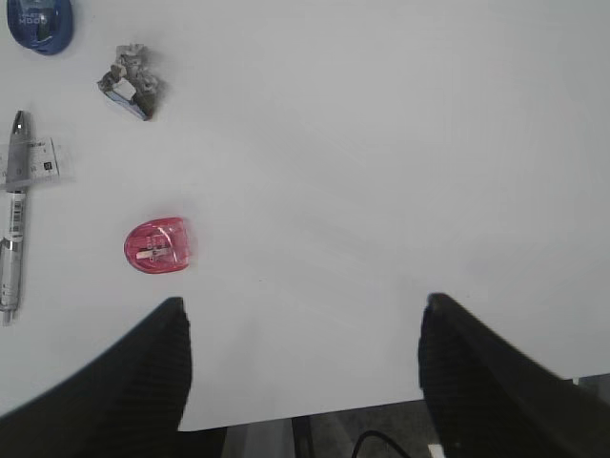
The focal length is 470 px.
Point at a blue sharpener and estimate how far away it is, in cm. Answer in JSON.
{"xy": [40, 24], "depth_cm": 30.4}
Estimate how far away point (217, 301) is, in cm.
34.0
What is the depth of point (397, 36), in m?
0.325
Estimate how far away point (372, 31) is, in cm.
32.4
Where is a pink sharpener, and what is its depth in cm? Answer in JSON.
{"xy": [159, 246], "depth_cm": 32.0}
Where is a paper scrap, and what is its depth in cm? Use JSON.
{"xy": [132, 81], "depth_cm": 30.5}
